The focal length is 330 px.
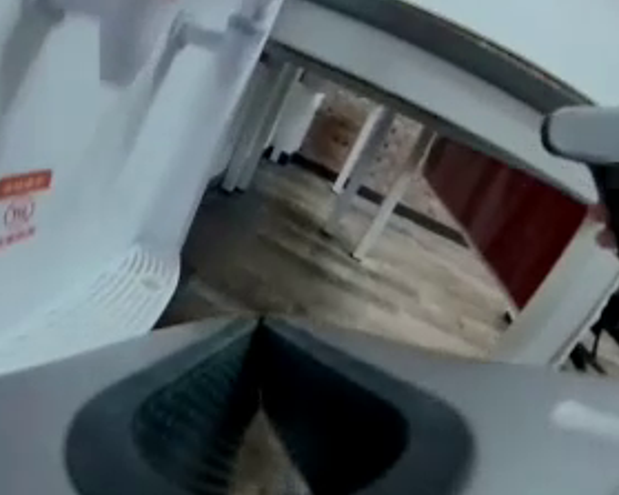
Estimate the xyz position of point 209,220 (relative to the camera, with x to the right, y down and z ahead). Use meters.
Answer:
(-0.368, -0.090, 1.212)

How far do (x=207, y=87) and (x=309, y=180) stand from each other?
1.927 metres

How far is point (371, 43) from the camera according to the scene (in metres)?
0.269

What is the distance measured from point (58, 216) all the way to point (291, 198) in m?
1.606

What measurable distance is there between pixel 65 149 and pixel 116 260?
143 mm

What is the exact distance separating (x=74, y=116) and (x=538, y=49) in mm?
2681

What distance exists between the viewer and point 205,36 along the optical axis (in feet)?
0.566

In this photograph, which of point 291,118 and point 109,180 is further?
point 291,118

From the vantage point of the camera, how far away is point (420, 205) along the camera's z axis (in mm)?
2475

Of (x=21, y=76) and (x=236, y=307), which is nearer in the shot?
(x=21, y=76)

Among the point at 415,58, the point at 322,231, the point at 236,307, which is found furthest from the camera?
the point at 322,231

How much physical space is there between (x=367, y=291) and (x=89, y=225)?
119.0 cm

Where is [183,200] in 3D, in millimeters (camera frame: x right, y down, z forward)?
(-115, -39, 290)

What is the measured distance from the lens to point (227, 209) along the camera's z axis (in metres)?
1.352

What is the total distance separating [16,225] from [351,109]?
2.278 m

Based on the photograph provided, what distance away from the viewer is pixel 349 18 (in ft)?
0.854

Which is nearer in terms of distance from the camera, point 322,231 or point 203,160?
point 203,160

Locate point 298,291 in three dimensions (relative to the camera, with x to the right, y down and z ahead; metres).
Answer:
(-0.035, 0.145, 1.124)

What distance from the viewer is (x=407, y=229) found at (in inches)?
85.56

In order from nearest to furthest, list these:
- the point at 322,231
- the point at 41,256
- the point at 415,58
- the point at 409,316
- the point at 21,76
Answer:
the point at 21,76
the point at 41,256
the point at 415,58
the point at 409,316
the point at 322,231

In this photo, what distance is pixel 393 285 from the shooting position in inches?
57.38

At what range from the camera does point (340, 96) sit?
2.145 m

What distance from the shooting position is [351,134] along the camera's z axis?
2.220 m
